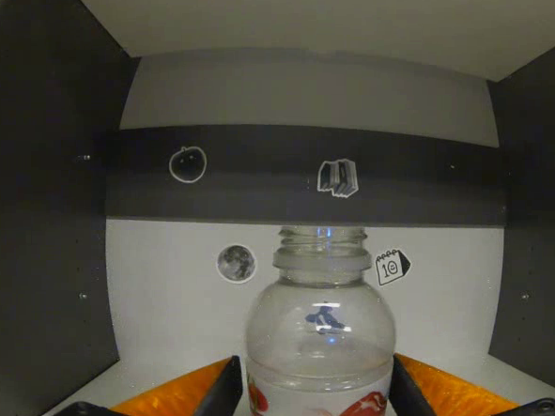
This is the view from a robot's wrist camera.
Q: Roughly how far is the sticker-dotted back panel at pixel (166, 298) from point (284, 210) in the actual scene in centimetres? Digits only.
A: 16.0
Q: Checking: how far is the sticker-dotted back panel at pixel (166, 298) from my camera right now in centimetres? Digits only.
A: 28.6
Q: What's the distance from my viewpoint to point (284, 210) in centimetres? Digits only.
A: 28.1
Q: Quick one: depth of point (161, 96) in centimetres? Digits only.
A: 29.3
Q: How far into the scene is point (308, 4), counting from the camera in centimetres? Digits only.
A: 21.4
Q: How far is point (330, 33) from me, looking through this camera in centimetres? Digits only.
A: 25.7
